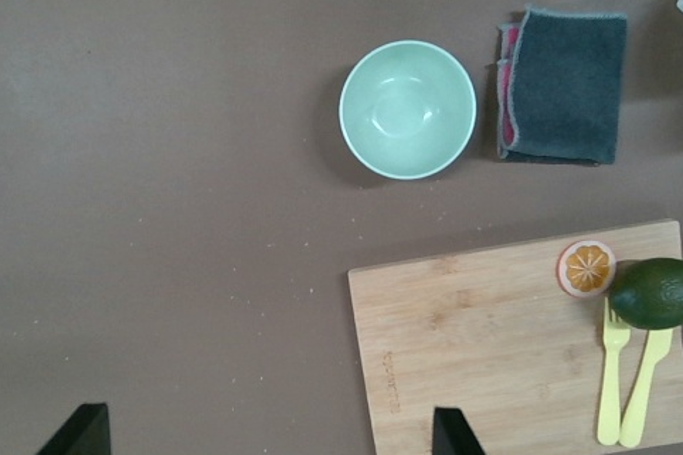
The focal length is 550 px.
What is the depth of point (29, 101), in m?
0.536
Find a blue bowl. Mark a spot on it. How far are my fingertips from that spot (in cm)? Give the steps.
Where the fingertips would meet: pixel (276, 420), depth ≈ 16.4 cm
Blue bowl: pixel (408, 97), depth ≈ 51.6 cm
Ahead = object depth - fingertip depth = 51.6 - 16.4 = 35.2 cm
Right of the fingertips ≈ 10.2 cm
Down from the fingertips ≈ -17.6 cm
Straight-line distance = √(ahead² + right² + down²) = √(35.2² + 10.2² + (-17.6)²) = 40.7 cm
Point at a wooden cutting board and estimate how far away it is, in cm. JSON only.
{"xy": [476, 332], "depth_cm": 54.9}
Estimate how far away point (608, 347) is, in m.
0.545
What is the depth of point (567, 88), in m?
0.507
